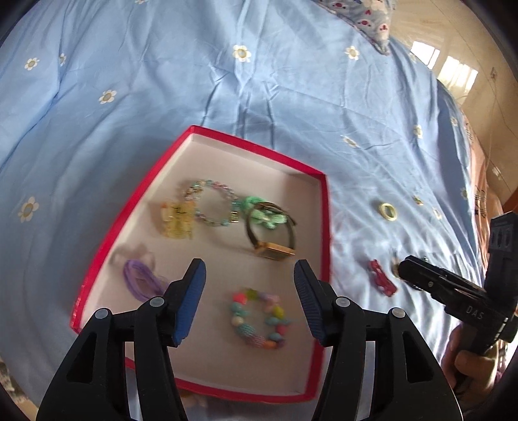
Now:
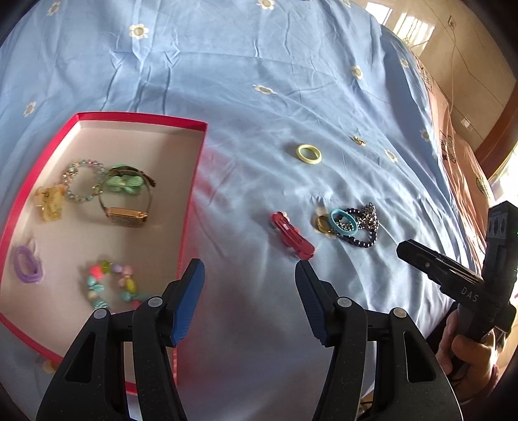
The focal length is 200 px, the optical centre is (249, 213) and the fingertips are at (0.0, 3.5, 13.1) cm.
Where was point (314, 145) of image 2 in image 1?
[392, 204]
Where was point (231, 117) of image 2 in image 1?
[334, 169]
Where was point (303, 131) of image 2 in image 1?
[384, 191]
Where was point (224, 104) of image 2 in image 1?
[328, 154]
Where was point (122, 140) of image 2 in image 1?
[246, 169]
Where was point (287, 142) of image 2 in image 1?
[373, 199]
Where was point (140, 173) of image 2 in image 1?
[283, 212]
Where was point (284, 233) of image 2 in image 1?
[378, 276]
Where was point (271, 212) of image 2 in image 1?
[369, 259]
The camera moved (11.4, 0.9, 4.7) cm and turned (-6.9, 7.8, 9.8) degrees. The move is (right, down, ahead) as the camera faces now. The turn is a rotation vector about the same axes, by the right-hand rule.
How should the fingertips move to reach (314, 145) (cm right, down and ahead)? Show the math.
In image 1: (392, 204)
Lens distortion: too large to triangulate
Depth ≈ 29.0 cm
Right of the camera ≈ 10.2 cm
Down from the camera ≈ -10.6 cm
Offset = (right, down, depth) - fingertips = (10.2, -10.6, 29.0) - (0.0, 3.5, 13.1) = (10.2, -14.1, 15.9) cm
Is that point where the fingertips would close? no
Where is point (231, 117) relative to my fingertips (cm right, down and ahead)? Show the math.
In image 1: (334, 169)
Lens distortion: too large to triangulate
Depth ≈ 28.5 cm
Right of the camera ≈ -2.8 cm
Down from the camera ≈ -14.8 cm
Offset = (right, down, depth) - fingertips = (-2.8, -14.8, 28.5) - (0.0, 3.5, 13.1) = (-2.8, -18.3, 15.4) cm
Is that point where the fingertips would close? no
